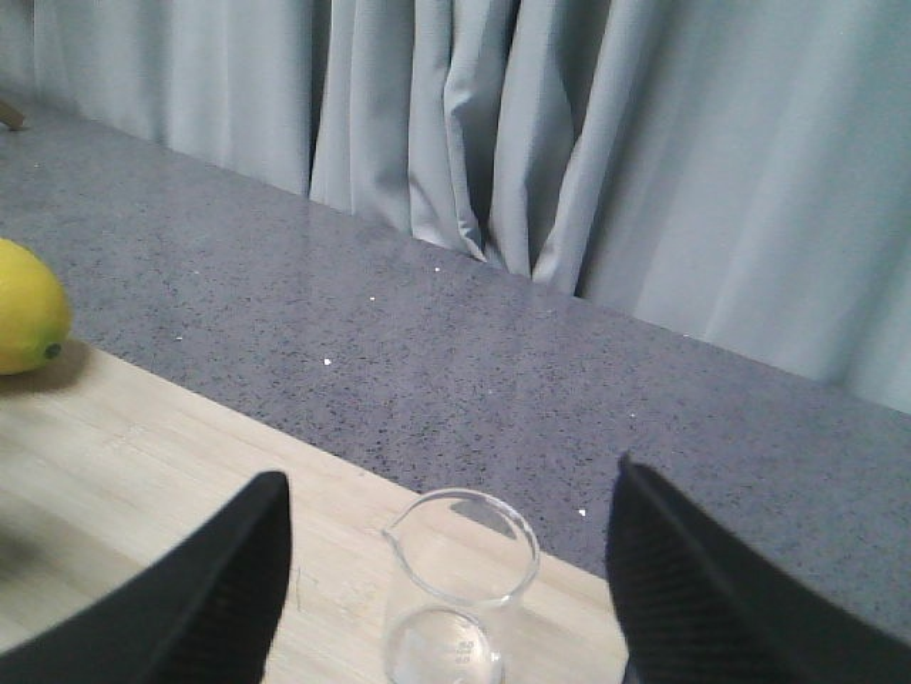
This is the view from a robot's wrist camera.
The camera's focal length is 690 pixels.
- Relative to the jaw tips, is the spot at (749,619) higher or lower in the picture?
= lower
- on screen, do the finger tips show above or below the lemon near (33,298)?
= below
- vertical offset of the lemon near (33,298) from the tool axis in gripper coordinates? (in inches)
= 1.3 down
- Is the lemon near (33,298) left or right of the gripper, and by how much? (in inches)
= 7.9 to the left
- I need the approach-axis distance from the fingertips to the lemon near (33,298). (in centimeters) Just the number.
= 22.2
